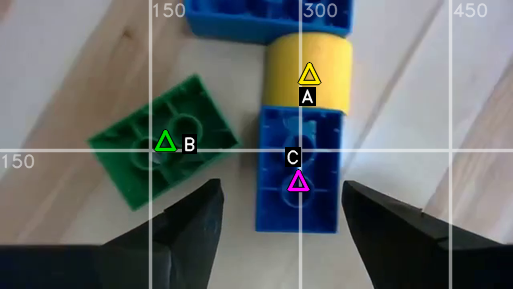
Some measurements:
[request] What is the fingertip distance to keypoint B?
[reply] My estimate: 0.053 m.
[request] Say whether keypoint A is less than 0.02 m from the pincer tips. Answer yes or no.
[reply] no
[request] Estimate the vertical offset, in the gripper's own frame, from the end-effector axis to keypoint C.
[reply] You need 0.008 m up.
